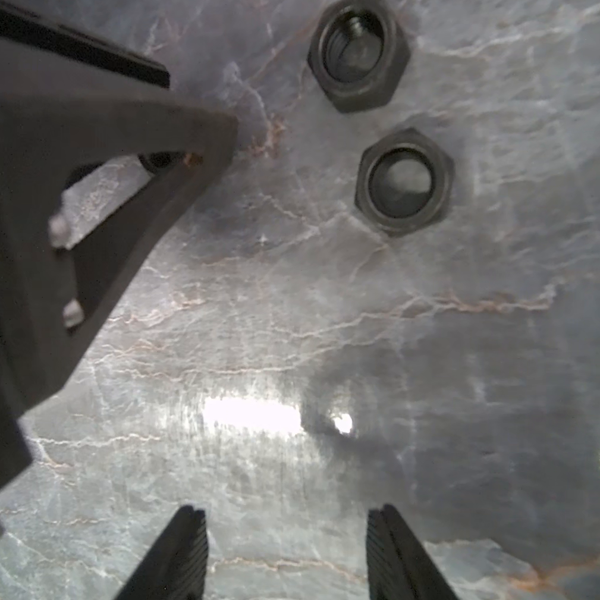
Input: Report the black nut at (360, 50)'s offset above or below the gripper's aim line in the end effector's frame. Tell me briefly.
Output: Should be 9.6 cm up.
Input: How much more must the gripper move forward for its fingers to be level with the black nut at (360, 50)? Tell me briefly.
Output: Around 5.0 cm to go.
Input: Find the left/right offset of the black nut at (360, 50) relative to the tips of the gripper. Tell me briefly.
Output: 1.8 cm to the right.
